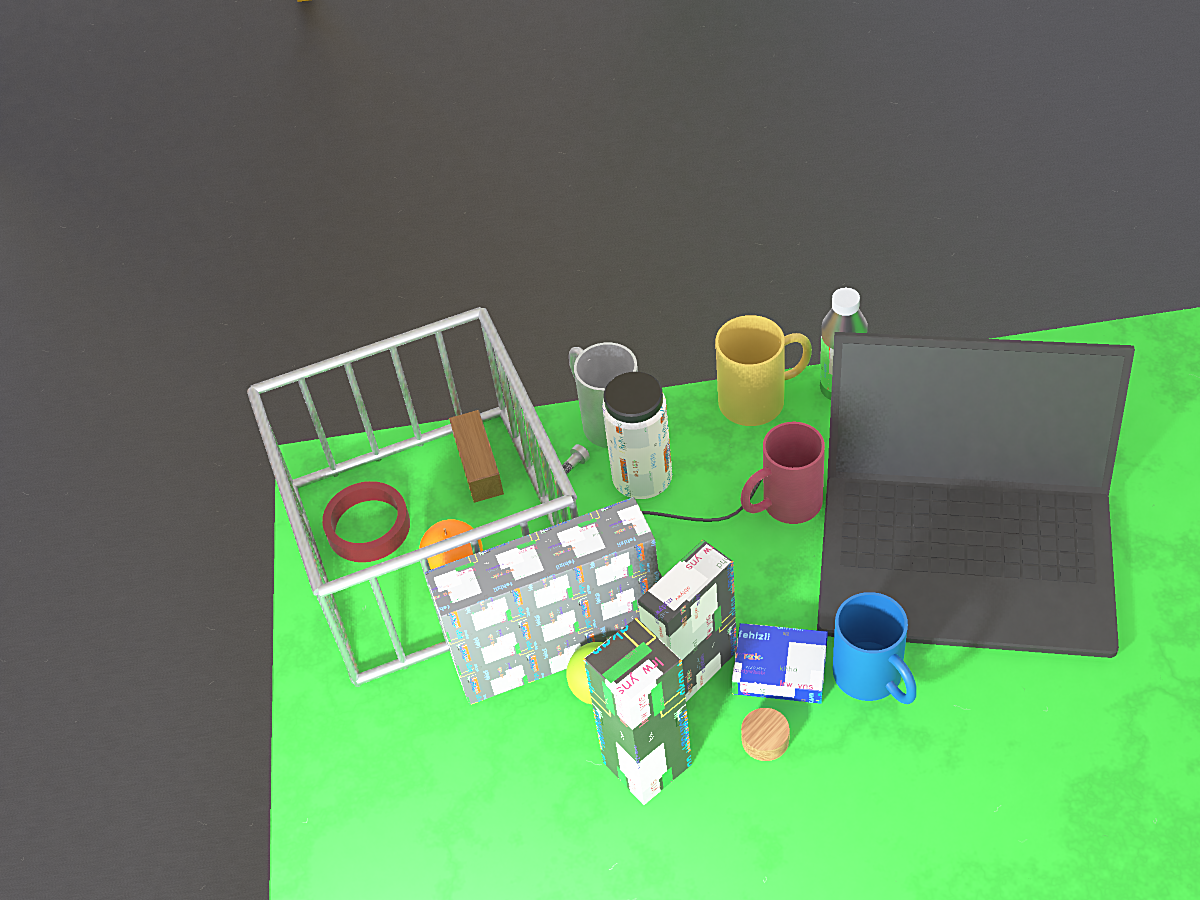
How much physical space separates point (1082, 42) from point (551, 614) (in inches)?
91.96

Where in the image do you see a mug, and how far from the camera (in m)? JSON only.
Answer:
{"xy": [787, 484], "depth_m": 1.668}

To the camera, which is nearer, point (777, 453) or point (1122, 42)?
point (777, 453)

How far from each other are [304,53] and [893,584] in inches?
94.17

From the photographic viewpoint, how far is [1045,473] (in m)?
1.693

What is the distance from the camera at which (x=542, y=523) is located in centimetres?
175.4

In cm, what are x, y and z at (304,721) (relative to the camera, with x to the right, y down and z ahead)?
(-30.7, 28.2, 162.4)

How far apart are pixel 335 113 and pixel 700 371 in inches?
43.83

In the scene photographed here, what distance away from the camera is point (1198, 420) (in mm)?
1761

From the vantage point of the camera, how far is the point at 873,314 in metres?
2.915

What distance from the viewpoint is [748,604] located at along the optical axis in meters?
1.664

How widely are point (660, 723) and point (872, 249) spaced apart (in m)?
1.765

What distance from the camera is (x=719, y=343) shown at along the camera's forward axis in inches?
69.82

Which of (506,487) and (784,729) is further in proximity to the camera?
(506,487)

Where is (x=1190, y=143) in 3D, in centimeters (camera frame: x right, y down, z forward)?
(118.0, -61.2, 312.1)

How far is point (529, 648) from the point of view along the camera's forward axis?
1.579 meters

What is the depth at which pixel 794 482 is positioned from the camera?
166.3 cm
